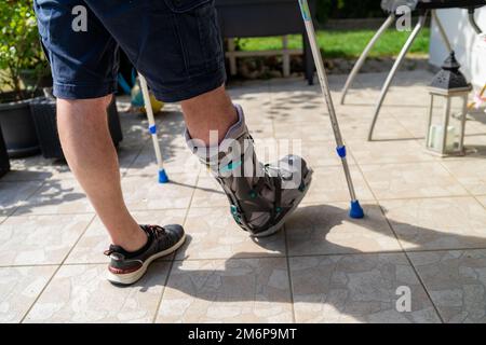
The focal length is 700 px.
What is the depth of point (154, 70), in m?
1.767
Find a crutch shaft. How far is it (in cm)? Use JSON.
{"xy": [152, 127], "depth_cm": 254.0}
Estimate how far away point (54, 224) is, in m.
2.363
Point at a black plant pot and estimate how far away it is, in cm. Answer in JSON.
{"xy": [51, 127], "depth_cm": 289.3}
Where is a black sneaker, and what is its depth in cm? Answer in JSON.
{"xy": [145, 254], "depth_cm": 205.7}
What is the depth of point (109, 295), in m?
1.994
